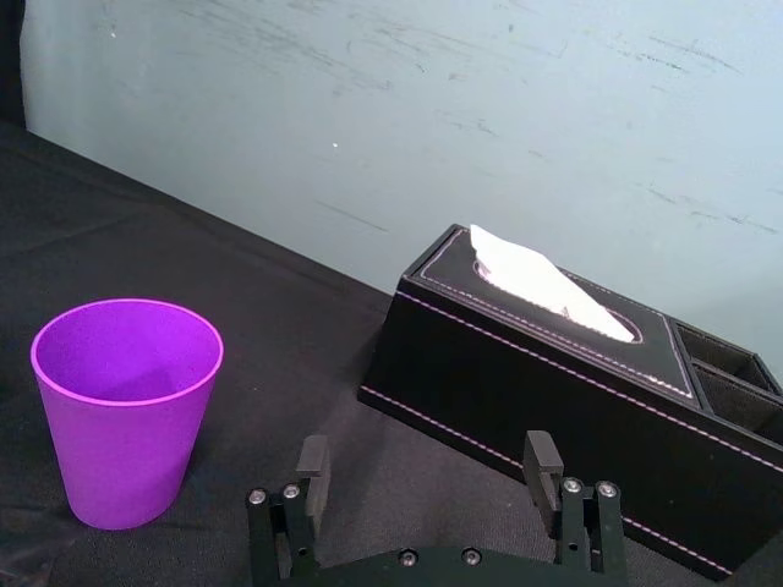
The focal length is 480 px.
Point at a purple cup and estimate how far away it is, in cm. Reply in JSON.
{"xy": [122, 415], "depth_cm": 15.6}
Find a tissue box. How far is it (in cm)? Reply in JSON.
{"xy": [551, 366], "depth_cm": 25.9}
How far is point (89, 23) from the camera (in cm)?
73.8
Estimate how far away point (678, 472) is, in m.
0.257
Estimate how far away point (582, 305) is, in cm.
29.3
